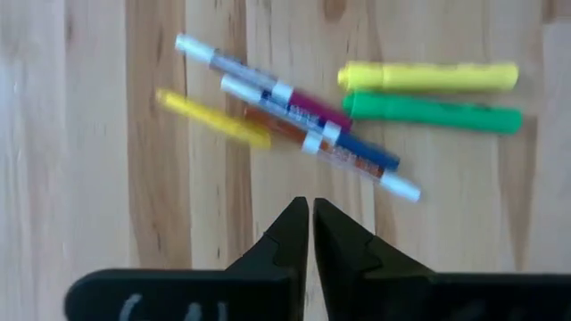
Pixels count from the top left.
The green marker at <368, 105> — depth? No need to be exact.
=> about 0.20 m
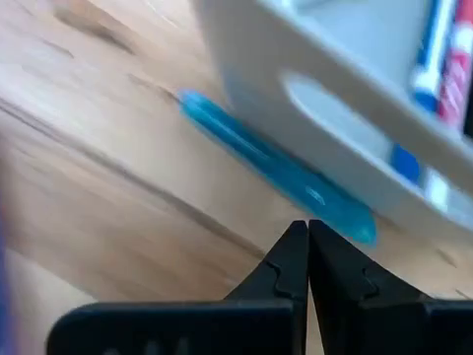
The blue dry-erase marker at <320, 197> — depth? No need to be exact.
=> about 0.12 m
